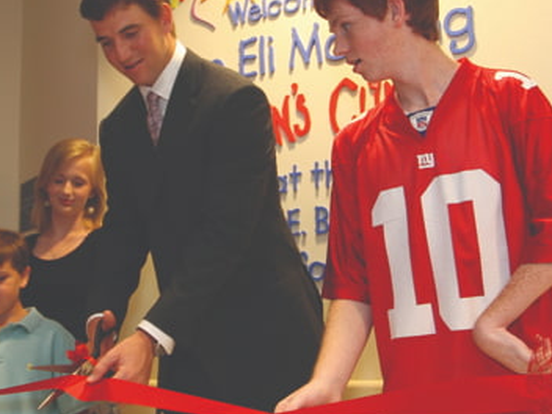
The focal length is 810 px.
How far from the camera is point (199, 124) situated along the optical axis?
1863 mm

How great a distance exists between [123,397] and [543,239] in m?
0.78

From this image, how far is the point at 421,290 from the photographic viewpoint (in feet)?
4.73

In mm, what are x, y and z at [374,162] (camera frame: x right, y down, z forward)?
(185, -84, 1542)

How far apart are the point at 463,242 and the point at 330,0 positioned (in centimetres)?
53

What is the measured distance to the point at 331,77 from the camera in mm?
2707

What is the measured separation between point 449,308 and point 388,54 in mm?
482

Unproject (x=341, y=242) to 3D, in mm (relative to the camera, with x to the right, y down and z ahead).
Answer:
(128, 70, 1601)

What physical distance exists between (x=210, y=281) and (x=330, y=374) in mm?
423

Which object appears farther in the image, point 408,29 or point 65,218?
point 65,218

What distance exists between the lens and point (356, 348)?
151 centimetres

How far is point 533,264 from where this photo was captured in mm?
1310

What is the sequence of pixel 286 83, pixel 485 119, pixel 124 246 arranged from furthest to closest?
pixel 286 83
pixel 124 246
pixel 485 119

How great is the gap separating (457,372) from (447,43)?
4.26 feet

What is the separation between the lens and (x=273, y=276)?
6.04 ft

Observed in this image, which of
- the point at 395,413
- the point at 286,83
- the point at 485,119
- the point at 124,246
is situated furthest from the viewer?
the point at 286,83

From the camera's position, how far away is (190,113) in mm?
1884

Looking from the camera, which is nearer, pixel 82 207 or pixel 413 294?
pixel 413 294

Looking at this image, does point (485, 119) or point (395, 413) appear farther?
point (485, 119)

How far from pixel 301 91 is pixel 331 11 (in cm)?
121

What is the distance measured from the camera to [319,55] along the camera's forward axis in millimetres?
2746

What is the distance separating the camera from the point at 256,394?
5.93 feet

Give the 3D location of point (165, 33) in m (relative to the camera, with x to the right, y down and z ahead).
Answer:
(-0.27, -0.42, 1.96)
